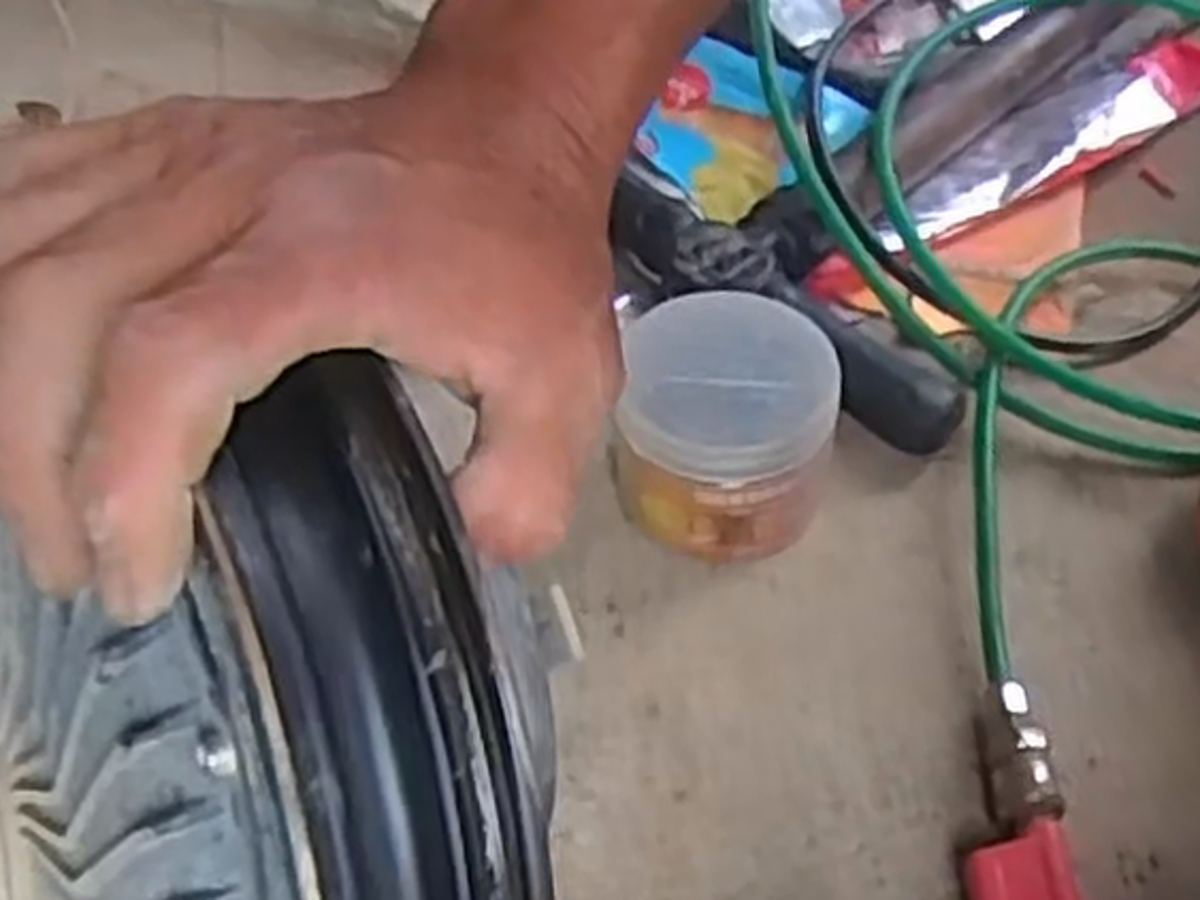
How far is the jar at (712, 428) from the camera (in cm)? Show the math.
Opposite edges: (724, 290), (724, 565)
Actual size ≈ 10.4 cm
Size in the image = 565 - 290 = 275 px
Focal length ≈ 1500 px
Depth = focal length * actual size / size in the image = 1500 * 10.4 / 275 = 56.7 cm
